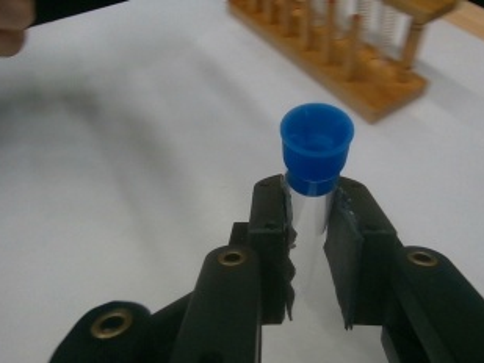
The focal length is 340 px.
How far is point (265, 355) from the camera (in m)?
0.18
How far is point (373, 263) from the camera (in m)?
0.08
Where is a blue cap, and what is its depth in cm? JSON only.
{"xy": [317, 125], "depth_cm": 6.8}
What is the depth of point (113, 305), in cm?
6.2
